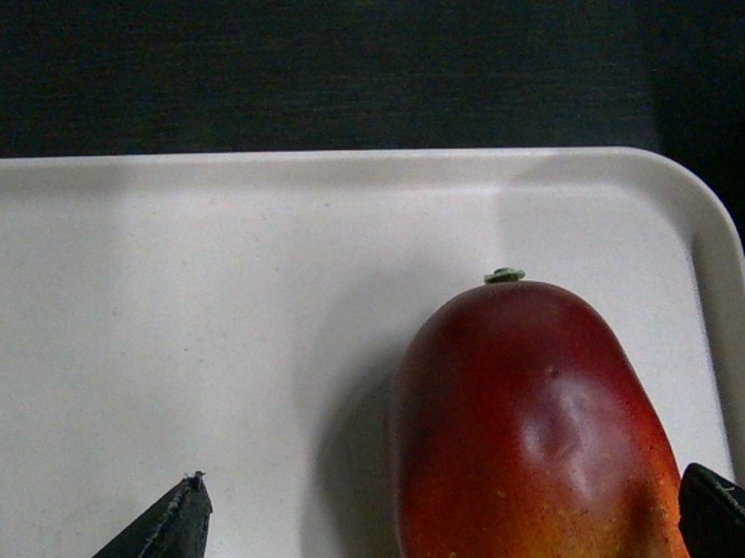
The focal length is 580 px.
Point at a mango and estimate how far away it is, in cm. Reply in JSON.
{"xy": [550, 508], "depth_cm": 10.1}
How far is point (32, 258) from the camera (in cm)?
15.8
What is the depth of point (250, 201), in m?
0.17
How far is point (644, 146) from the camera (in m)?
0.18
